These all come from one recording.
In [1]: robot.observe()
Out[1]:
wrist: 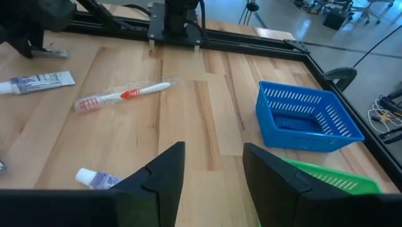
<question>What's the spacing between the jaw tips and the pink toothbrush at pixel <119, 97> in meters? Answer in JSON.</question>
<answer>{"result_m": 0.279}</answer>
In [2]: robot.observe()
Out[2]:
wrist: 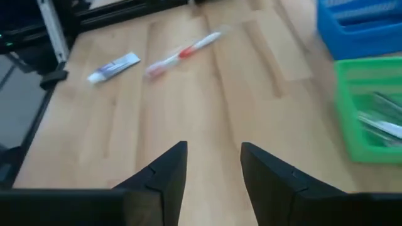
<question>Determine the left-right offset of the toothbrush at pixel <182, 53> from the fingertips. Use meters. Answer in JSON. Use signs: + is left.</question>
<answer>{"left_m": 0.042}</answer>
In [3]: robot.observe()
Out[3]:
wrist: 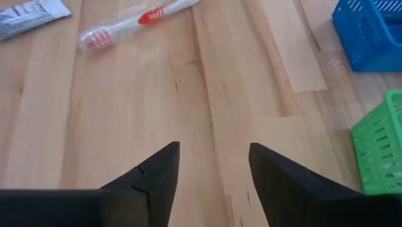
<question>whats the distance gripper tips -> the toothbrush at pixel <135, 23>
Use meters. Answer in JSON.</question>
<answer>{"result_m": 0.195}</answer>
